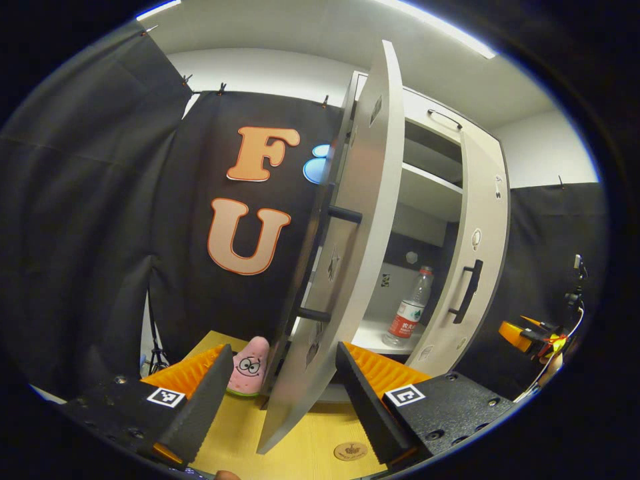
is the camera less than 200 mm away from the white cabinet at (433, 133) No.
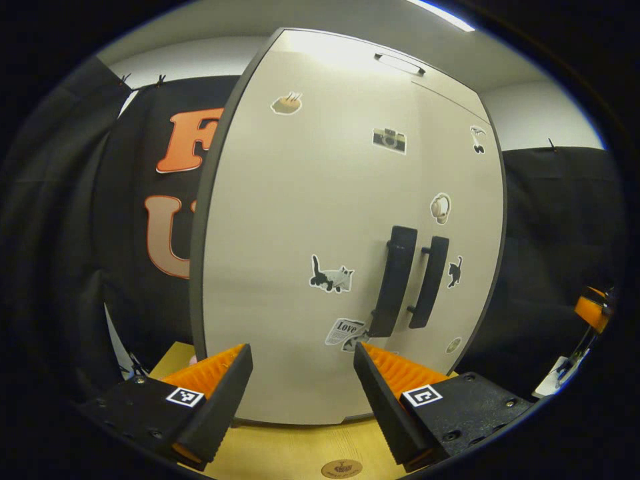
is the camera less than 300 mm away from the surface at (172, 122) No.
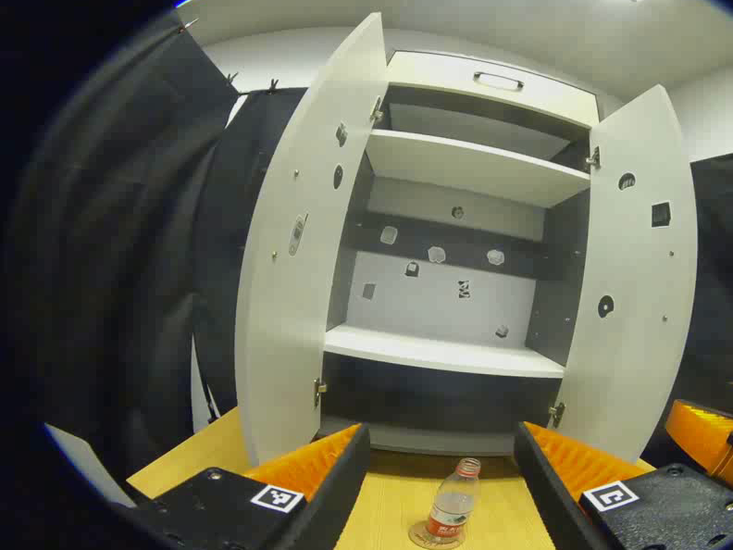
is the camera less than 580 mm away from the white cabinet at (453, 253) No.
